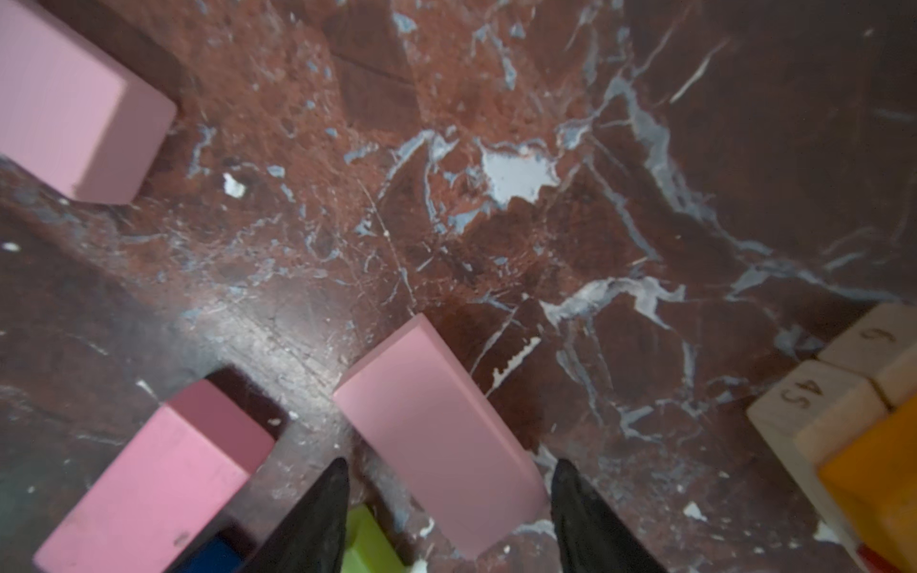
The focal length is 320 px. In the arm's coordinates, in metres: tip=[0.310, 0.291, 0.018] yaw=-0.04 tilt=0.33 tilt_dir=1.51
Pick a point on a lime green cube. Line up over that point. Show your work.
Lime green cube: pixel (369, 541)
Where the gripper would land: (443, 454)
Offset right in the image ≈ -0.023 m
Offset up in the image ≈ -0.022 m
Image right, in the arm's axes = (cos(yaw), sin(yaw)) = (cos(-0.04), sin(-0.04)) = (0.999, -0.040)
Image up, in the arm's axes = (-sin(yaw), cos(yaw)) = (0.040, 0.999)
Move = offset right × image right + offset up × image up = -0.023 × (0.999, -0.040) + (-0.022) × (0.040, 0.999) = (-0.024, -0.021) m
New position = tip + move = (0.310, 0.291) + (-0.024, -0.021) = (0.286, 0.270) m
Distance to move = √((-0.024)² + (-0.021)²) = 0.032 m
Lined up to begin with (within 0.02 m)? 0.032 ≥ 0.02, so no
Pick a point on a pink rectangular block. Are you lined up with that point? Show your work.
Pink rectangular block: pixel (436, 421)
Where the gripper would land: (443, 454)
Offset right in the image ≈ -0.003 m
Offset up in the image ≈ 0.019 m
Image right, in the arm's axes = (cos(yaw), sin(yaw)) = (cos(-0.04), sin(-0.04)) = (0.999, -0.040)
Image up, in the arm's axes = (-sin(yaw), cos(yaw)) = (0.040, 0.999)
Move = offset right × image right + offset up × image up = -0.003 × (0.999, -0.040) + 0.019 × (0.040, 0.999) = (-0.002, 0.019) m
New position = tip + move = (0.310, 0.291) + (-0.002, 0.019) = (0.308, 0.310) m
Distance to move = √((-0.002)² + 0.019²) = 0.019 m
Lined up (within 0.02 m)? 0.019 < 0.02, so yes
